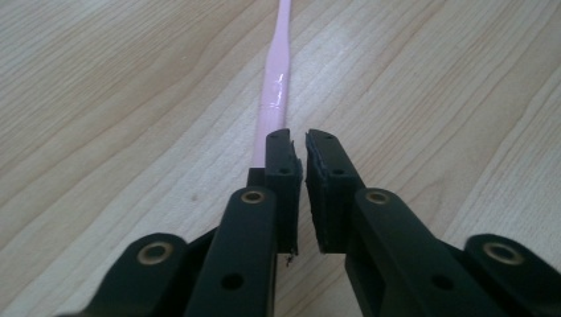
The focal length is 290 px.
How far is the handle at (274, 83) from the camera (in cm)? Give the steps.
Actual span ≈ 1.2 cm
Edge pixels: (264, 82), (287, 86)
Span in pixels = √((287 − 264)² + (86 − 82)²) = 23 px
Distance from the camera = focal length × actual span ÷ span in pixels = 290 × 1.2 ÷ 23 = 15.1 cm
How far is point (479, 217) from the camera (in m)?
0.129
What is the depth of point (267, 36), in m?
0.148
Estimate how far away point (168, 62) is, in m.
0.141
